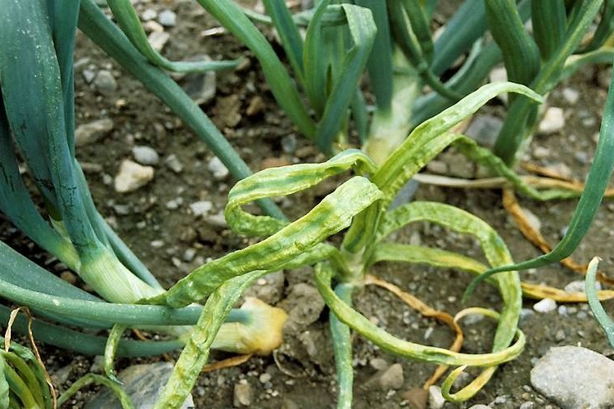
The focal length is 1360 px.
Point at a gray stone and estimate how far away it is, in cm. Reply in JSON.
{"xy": [301, 307], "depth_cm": 101.1}
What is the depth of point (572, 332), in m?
0.993
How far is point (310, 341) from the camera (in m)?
0.997
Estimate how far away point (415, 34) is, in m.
1.009
